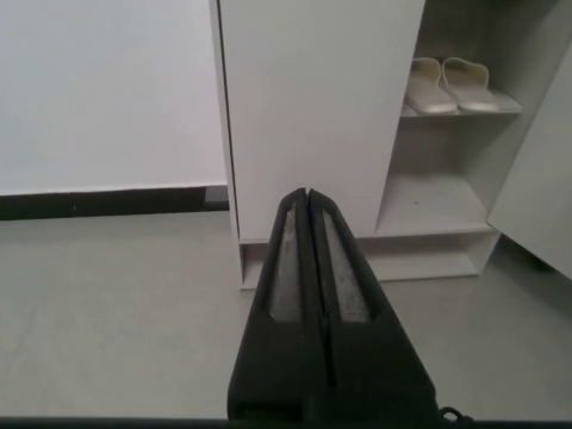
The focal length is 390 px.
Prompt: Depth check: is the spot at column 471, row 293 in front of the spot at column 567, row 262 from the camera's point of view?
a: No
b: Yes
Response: a

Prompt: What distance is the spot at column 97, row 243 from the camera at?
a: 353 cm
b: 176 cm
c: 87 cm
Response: c

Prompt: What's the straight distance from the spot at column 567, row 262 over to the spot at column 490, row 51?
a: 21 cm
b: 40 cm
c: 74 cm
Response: b

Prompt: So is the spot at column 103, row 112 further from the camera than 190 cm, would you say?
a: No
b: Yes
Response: a

